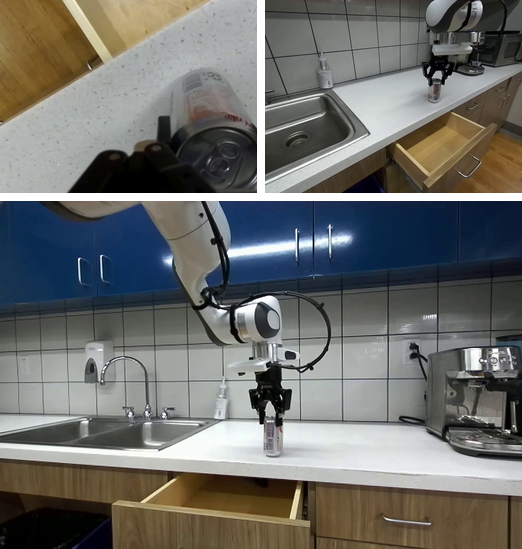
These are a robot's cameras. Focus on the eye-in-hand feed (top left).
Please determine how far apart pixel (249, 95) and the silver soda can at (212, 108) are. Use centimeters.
approx 10.8 cm
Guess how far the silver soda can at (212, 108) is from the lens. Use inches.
Depth: 6.2 in.
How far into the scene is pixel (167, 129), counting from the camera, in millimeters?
It's about 143 mm away.
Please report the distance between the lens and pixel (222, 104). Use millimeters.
162 mm, roughly.
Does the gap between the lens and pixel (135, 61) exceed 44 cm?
Nope.
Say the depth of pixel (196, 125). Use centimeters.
14.8 cm or so.
